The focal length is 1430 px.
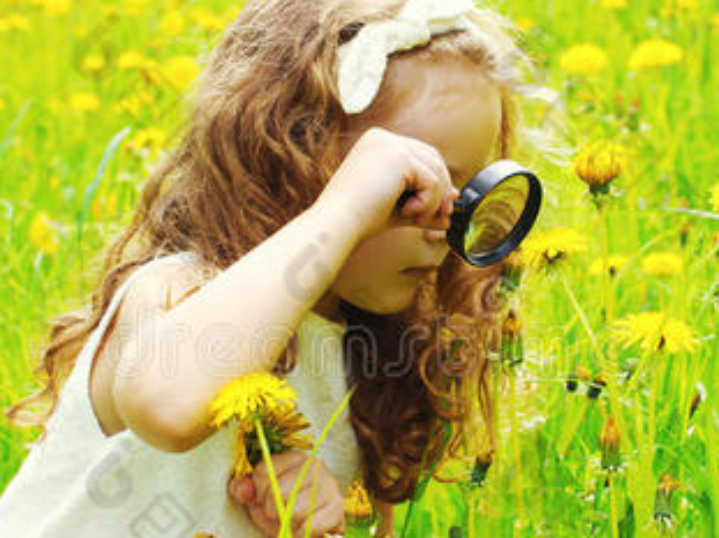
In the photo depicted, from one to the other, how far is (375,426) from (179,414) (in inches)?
17.9

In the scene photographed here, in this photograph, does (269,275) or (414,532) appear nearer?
(269,275)

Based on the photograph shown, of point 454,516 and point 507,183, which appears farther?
point 454,516

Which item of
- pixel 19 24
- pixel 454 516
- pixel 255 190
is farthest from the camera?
pixel 19 24

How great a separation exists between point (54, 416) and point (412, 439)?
37 cm

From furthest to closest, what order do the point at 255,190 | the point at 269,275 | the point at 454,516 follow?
the point at 454,516 → the point at 255,190 → the point at 269,275

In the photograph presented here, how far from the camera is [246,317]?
1.03m

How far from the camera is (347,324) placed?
143 cm

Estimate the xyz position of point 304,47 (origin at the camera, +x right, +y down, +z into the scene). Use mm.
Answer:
(-50, -199, 1300)

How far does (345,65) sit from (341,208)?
21cm

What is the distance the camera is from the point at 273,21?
4.42 feet

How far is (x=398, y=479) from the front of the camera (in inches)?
57.1

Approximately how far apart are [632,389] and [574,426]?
0.15 metres

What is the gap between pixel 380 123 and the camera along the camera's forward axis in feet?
4.10

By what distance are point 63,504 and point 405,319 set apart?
385 millimetres

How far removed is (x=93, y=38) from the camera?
3.15 metres

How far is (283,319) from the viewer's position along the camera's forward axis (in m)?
1.03

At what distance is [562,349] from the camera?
5.22 feet

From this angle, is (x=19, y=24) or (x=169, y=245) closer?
(x=169, y=245)

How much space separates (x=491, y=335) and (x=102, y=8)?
229cm

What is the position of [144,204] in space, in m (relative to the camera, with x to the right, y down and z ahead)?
(-0.22, -0.06, 1.44)

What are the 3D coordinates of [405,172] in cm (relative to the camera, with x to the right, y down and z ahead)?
(4, -7, 109)

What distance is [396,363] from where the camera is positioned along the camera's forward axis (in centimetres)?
146
